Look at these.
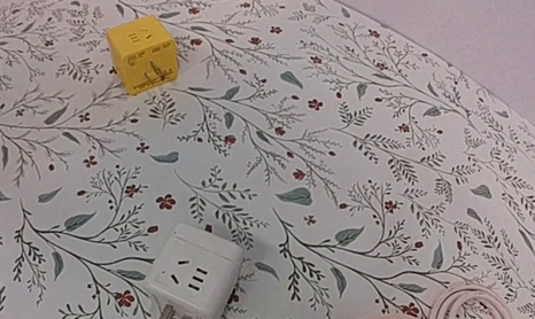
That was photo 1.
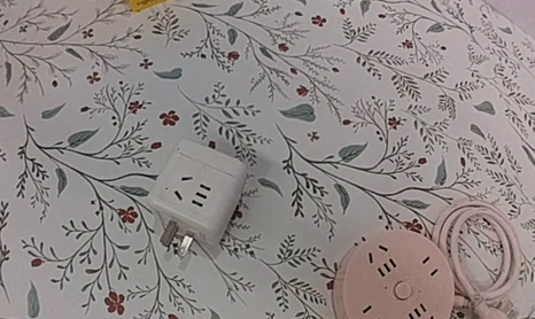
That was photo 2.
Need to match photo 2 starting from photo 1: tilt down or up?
Down.

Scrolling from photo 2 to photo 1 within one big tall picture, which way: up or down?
Up.

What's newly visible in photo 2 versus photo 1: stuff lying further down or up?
Down.

